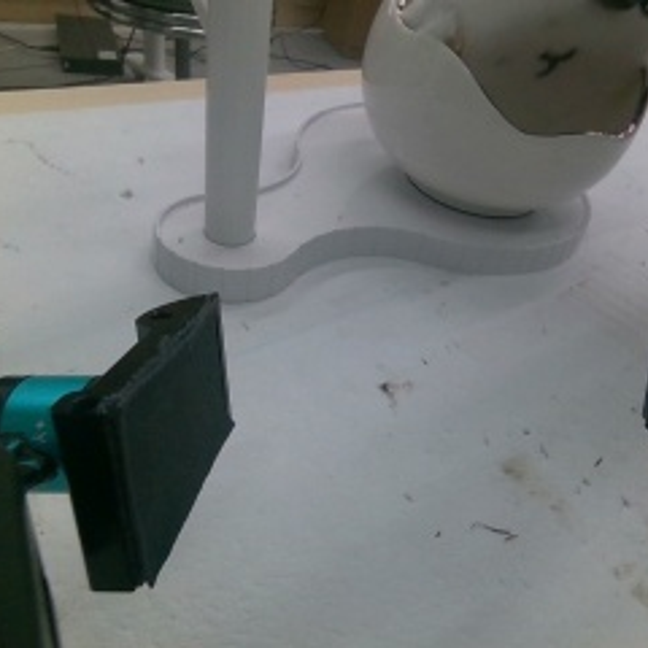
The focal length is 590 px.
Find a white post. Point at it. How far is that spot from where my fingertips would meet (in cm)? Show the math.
Where the fingertips would meet: pixel (436, 363), depth ≈ 11.4 cm
White post: pixel (233, 141), depth ≈ 20.9 cm
Ahead = object depth − fingertip depth = 20.9 − 11.4 = 9.5 cm
Right of the fingertips ≈ -6.4 cm
Down from the fingertips ≈ -7.3 cm
Distance = √(ahead² + right² + down²) = √(9.5² + (-6.4)² + (-7.3)²) = 13.6 cm
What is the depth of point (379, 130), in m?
0.28
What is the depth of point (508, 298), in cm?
27.0
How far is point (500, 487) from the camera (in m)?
0.19
